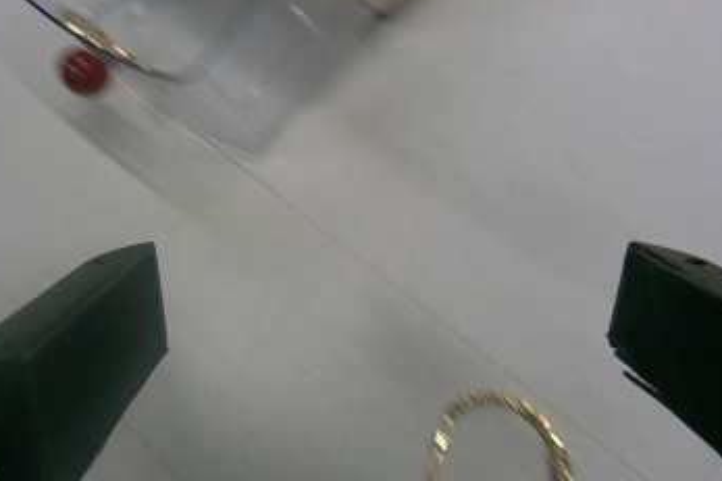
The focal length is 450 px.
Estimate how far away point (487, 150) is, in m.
0.18
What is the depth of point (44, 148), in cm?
18.4
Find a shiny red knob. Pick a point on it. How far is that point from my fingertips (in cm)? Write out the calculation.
Where the fingertips would meet: pixel (380, 257), depth ~ 11.2 cm
Shiny red knob: pixel (84, 67), depth ~ 15.8 cm
Forward = object depth - fingertip depth = 15.8 - 11.2 = 4.6 cm
Right of the fingertips ~ -10.1 cm
Down from the fingertips ~ -6.4 cm
Distance = sqrt(forward**2 + right**2 + down**2) = sqrt(4.6**2 + (-10.1)**2 + (-6.4)**2) = 12.8 cm
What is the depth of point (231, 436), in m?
0.14
